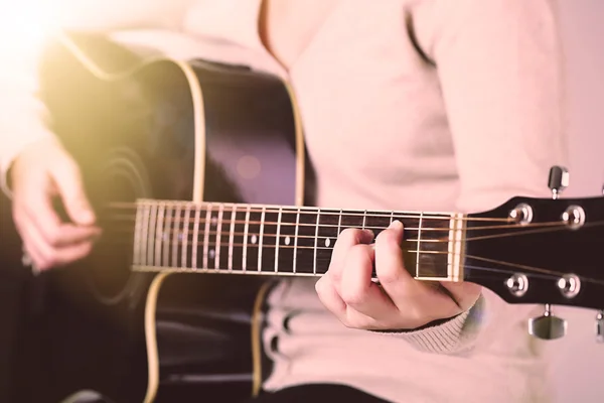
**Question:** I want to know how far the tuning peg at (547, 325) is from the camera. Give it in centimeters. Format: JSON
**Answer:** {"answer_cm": 75.5}

